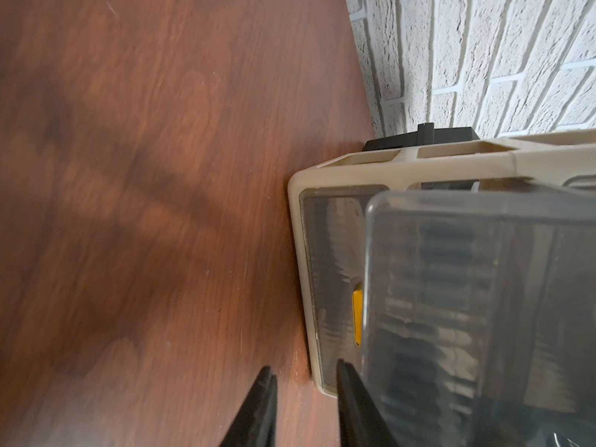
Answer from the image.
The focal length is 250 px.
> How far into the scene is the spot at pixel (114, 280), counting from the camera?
91 millimeters
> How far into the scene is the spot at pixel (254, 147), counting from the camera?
160 millimeters
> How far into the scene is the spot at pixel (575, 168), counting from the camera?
117 millimeters
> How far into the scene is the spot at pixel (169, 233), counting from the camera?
110 millimeters
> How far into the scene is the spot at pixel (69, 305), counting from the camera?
80 millimeters
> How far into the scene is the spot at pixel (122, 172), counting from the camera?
93 millimeters
